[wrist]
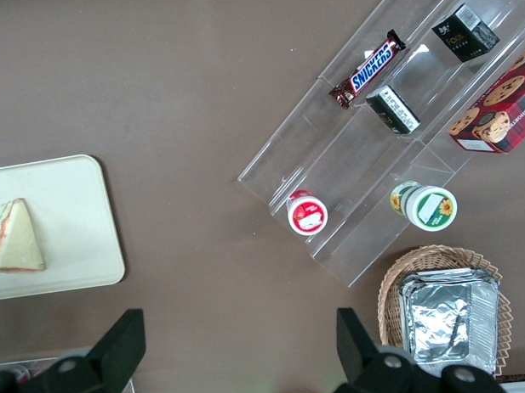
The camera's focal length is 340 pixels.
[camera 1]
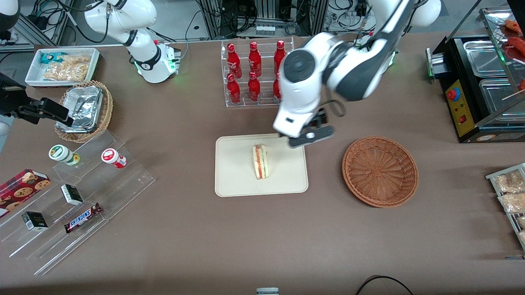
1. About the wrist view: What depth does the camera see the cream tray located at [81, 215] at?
Approx. 25.1 inches.
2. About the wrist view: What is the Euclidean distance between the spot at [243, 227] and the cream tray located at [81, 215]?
Approx. 12.0 inches.
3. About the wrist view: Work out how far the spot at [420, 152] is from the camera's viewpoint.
Approx. 22.4 inches.
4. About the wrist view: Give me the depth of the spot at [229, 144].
Approx. 23.9 inches.
